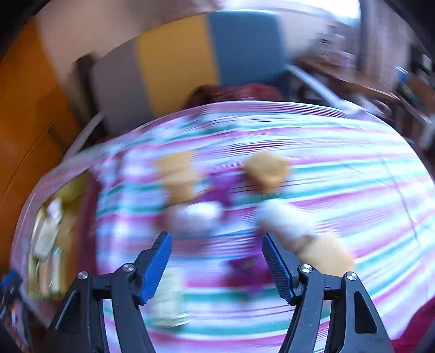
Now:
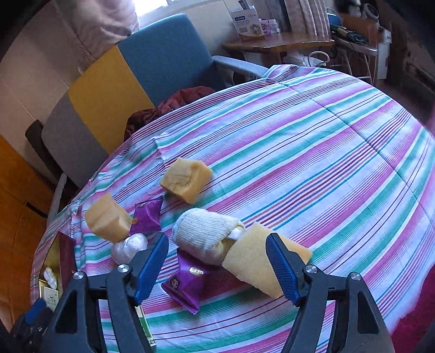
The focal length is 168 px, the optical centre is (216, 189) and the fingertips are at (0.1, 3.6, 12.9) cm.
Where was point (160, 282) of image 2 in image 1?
[224, 258]
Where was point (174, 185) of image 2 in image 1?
[260, 171]
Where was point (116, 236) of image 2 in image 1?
[183, 197]
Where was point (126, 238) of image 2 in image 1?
[195, 202]
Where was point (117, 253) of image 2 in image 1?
[178, 215]
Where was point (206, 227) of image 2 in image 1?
[294, 219]
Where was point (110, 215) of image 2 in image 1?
[188, 173]
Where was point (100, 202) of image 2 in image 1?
[180, 155]
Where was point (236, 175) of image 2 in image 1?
[309, 184]
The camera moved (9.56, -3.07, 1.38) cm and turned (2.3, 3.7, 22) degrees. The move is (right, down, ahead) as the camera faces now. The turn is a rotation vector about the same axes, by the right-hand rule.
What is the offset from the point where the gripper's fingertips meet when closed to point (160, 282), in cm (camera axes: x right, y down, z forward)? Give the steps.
Same point in image 1: (224, 258)
Lens distortion: too large to triangulate
Depth: about 18.9 cm
Right of the camera: about -7.5 cm
Down from the camera: about 12.4 cm
Offset = (right, down, depth) - fingertips = (-7.5, 12.4, 18.9) - (0.1, 3.6, 12.9) = (-7.6, 8.8, 6.0) cm
If I closed now, would that point be between the fingertips? no
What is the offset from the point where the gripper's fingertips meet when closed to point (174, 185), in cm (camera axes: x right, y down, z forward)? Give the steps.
Same point in image 1: (260, 171)
Lens distortion: small
Corrected for the turn = (260, 171) rotated by (-2.3, -3.7, -22) degrees = (240, 165)
Shift in x = 240 - 174 = 66 px
Pixels from centre = 240 - 216 = 24 px
Depth = (focal length * move right - pixels from centre * move ahead) / shift = (168 * 9.56 - 24 * 1.38) / 66 = (1606.08 - 33.12) / 66 = 1572.96 / 66 = 23.8 cm
Right of the camera: about -6.2 cm
Down from the camera: about -0.6 cm
Offset = (right, down, depth) - fingertips = (-6.2, -0.6, 23.8) - (0.1, 3.6, 12.9) = (-6.3, -4.2, 10.9) cm
If I closed now, would that point be between the fingertips? no
